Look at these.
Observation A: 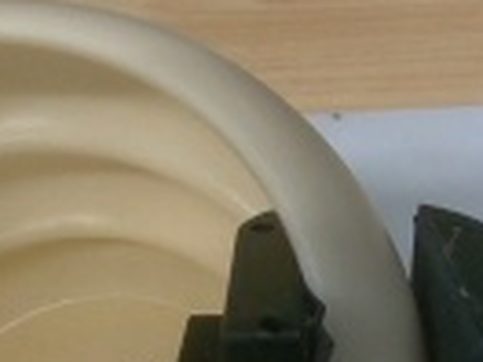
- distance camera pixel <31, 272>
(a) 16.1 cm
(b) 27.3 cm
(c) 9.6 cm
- (a)
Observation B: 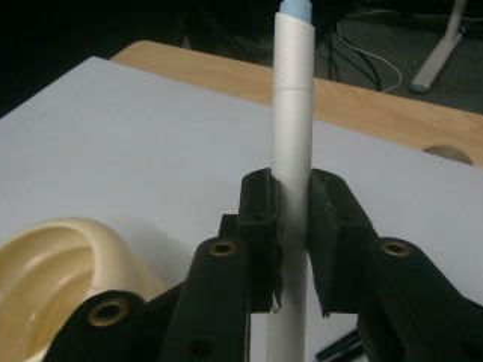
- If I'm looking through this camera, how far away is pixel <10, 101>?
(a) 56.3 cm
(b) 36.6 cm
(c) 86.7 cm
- (a)
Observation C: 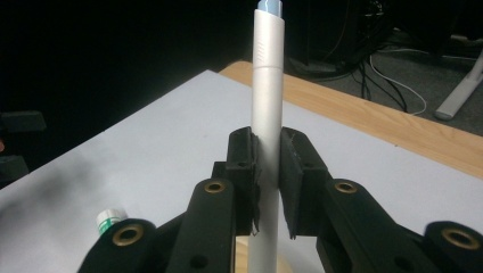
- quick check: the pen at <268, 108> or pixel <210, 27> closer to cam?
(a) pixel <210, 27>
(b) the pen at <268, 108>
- (b)
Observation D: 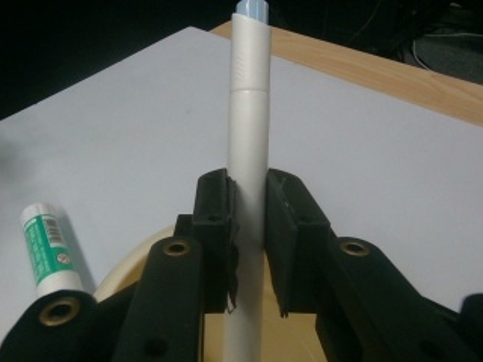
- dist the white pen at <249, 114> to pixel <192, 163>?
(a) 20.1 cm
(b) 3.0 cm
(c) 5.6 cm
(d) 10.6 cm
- (a)
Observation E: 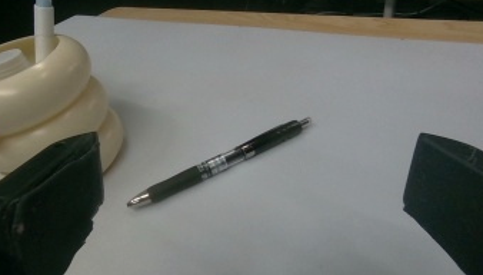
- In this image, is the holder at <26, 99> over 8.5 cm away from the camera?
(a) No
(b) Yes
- (b)
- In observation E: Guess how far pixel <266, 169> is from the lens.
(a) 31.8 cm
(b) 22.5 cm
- (b)
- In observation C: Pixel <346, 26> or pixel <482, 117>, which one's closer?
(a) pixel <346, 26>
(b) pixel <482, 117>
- (b)
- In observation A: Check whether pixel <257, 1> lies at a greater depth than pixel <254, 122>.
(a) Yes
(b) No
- (a)
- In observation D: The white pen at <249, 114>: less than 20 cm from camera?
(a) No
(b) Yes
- (b)
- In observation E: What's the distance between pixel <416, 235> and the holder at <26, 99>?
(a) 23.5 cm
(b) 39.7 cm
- (a)
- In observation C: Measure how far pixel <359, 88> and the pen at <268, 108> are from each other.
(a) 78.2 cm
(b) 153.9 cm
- (b)
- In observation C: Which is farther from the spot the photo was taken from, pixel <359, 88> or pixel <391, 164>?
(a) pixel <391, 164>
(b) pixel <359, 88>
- (b)
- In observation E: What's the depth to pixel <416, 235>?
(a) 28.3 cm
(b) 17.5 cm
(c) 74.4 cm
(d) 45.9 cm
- (b)
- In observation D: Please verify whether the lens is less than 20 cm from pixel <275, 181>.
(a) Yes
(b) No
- (a)
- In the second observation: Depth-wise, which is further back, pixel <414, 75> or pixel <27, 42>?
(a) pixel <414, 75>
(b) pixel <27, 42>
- (a)
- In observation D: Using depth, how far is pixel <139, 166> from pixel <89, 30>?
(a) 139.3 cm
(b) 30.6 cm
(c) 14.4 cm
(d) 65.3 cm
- (b)
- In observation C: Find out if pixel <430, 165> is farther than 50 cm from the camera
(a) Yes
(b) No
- (b)
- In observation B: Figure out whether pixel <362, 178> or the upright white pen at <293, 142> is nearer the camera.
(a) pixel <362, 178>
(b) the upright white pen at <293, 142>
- (b)
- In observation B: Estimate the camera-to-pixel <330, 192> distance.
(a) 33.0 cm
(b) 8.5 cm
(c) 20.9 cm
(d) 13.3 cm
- (b)
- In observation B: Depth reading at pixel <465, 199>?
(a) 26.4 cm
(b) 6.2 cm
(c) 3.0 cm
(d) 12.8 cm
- (a)
